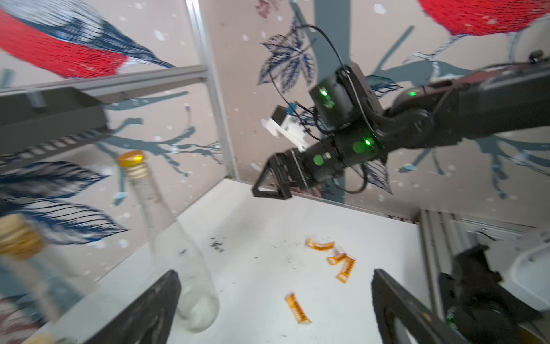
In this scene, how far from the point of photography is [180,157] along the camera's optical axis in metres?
0.695

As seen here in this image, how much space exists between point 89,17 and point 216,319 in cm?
68.8

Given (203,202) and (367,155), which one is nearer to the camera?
(367,155)

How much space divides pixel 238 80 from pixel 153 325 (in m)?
0.692

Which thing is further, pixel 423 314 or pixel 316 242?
pixel 316 242

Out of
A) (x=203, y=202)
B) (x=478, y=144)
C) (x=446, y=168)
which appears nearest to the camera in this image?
(x=478, y=144)

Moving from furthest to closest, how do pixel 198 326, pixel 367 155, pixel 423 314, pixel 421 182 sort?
pixel 421 182 → pixel 198 326 → pixel 367 155 → pixel 423 314

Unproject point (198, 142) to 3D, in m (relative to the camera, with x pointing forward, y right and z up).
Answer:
(0.751, -0.294, 0.094)

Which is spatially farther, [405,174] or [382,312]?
[405,174]

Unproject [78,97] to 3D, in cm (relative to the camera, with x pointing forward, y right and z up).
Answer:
(40.1, -40.7, 13.8)

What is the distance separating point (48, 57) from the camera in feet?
1.314

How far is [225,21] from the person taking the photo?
1.953 feet

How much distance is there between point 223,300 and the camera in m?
0.420

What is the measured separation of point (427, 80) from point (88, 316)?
89.1 cm

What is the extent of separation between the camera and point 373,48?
17.39 inches

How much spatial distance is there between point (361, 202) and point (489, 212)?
30.8cm

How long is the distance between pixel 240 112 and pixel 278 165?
0.503 metres

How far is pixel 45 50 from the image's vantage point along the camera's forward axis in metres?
0.396

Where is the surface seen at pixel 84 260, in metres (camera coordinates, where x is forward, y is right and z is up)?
(0.492, -0.482, -0.220)

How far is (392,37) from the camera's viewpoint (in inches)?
16.47

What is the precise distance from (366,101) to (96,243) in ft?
2.293

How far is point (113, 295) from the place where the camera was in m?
0.454

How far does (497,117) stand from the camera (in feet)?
0.593
